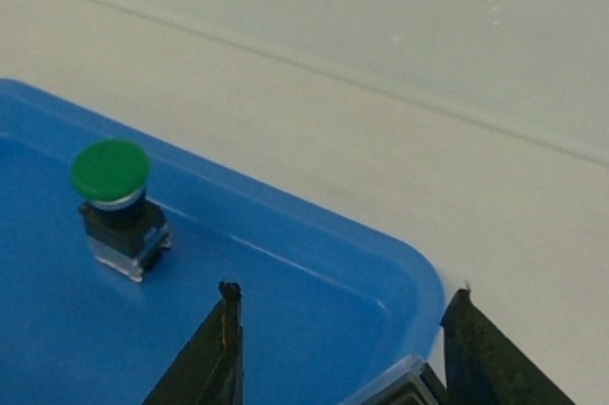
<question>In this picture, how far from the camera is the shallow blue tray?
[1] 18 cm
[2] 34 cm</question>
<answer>2</answer>
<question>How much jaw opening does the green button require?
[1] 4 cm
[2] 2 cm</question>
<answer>1</answer>
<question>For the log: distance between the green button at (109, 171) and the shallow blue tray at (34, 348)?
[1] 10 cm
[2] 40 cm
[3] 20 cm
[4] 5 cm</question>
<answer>1</answer>
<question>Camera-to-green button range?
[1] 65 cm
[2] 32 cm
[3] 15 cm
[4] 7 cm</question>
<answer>2</answer>
